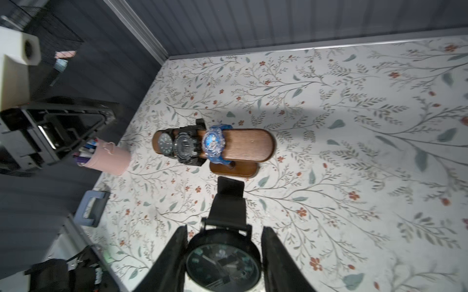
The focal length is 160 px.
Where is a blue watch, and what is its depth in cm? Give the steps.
Pixel: (213, 142)
Edge pixels: (216, 163), (217, 125)
Apparent size = √((217 − 216)² + (163 − 125)²) = 38 px
Real size ≈ 5.7 cm
Distance from the camera = focal length × real size ÷ apparent size = 160 × 5.7 ÷ 38 = 24.0 cm
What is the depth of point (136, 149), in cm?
60.6
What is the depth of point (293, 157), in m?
0.356
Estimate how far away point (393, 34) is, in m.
0.387
